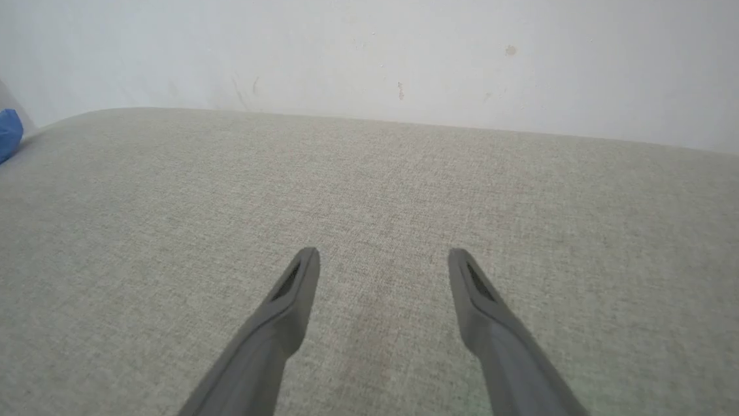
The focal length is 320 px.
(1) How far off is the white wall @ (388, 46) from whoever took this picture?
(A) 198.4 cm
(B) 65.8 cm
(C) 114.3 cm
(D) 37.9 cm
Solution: D
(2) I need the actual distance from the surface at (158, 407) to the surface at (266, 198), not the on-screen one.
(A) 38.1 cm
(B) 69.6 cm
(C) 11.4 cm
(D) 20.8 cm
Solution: C
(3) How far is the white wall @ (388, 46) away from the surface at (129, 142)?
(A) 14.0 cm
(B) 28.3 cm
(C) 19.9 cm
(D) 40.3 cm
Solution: B
